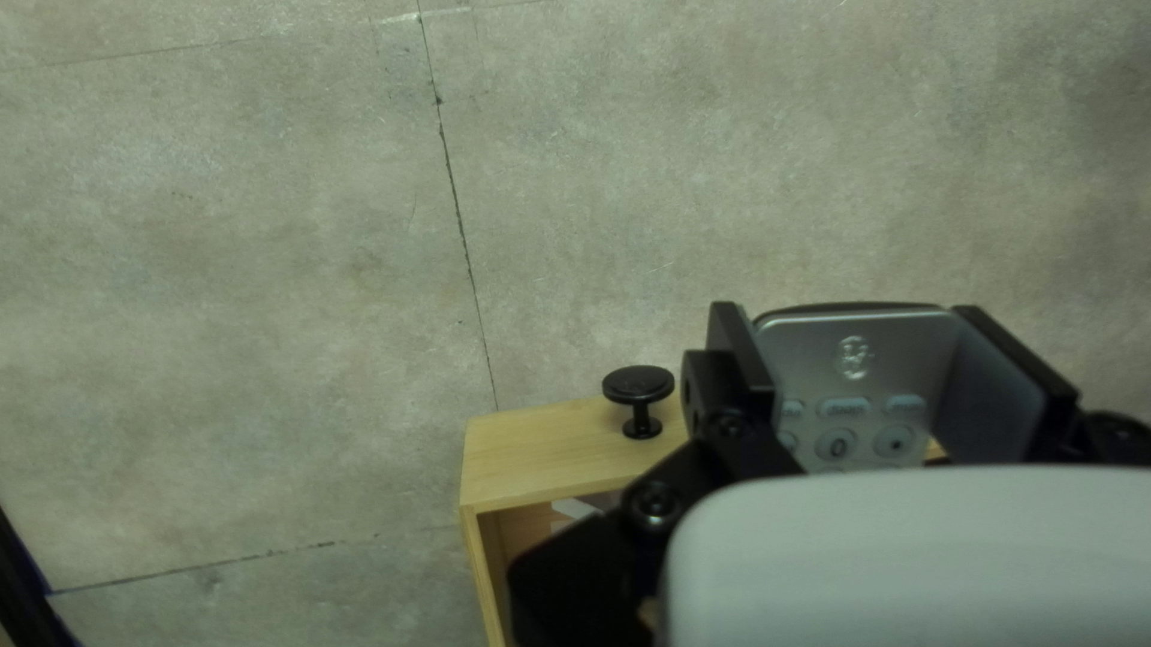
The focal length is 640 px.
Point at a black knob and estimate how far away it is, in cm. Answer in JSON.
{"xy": [639, 400], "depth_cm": 26.0}
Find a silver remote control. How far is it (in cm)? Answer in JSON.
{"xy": [853, 359], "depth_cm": 15.6}
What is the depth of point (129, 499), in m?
0.40
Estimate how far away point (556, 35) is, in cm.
32.9
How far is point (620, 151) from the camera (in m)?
0.35
